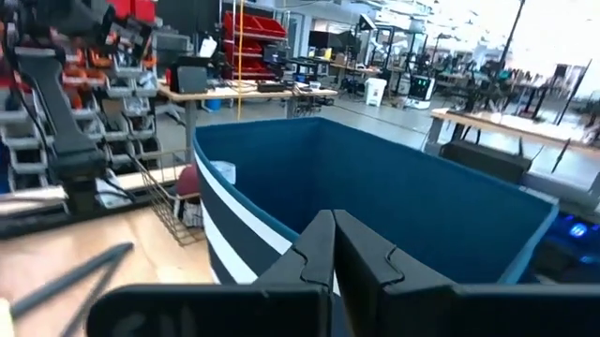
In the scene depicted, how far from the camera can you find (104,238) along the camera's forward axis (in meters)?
0.575

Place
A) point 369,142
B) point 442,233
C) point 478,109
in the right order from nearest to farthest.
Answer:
point 442,233 → point 369,142 → point 478,109

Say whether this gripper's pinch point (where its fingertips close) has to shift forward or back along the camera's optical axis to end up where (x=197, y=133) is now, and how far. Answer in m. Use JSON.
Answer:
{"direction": "forward", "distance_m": 0.300}

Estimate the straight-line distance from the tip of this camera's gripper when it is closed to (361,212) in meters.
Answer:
0.441

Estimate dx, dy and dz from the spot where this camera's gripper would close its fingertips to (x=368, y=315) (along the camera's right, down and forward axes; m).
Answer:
(0.004, 0.013, -0.044)

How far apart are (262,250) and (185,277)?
31.3cm

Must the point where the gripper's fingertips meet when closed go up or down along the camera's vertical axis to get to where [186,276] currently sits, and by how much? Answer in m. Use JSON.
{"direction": "down", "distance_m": 0.165}

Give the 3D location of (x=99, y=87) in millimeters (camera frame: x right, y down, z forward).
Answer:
(-1301, -533, 1928)

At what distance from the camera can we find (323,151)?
570mm

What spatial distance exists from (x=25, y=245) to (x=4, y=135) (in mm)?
1822

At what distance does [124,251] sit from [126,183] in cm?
25.4

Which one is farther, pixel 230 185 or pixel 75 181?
pixel 75 181

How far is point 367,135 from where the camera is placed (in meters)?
0.513

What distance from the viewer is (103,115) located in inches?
79.52

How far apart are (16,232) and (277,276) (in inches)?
28.06

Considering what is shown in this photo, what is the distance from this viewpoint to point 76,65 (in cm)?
183.0

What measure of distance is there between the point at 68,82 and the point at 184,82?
0.677 meters

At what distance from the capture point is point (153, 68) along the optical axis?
206.5 cm

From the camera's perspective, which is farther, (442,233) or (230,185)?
(442,233)

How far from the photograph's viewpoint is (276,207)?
54.7cm

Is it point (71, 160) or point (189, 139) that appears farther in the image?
point (189, 139)

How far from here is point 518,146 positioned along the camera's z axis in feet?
7.279

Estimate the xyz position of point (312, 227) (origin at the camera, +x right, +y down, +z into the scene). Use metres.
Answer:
(0.003, 0.016, 0.086)

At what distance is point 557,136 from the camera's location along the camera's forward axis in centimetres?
202.7

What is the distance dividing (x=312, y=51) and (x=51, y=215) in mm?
5518

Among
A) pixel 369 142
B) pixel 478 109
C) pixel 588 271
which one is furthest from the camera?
pixel 478 109

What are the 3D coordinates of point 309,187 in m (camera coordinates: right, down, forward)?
(0.017, 0.034, 0.590)
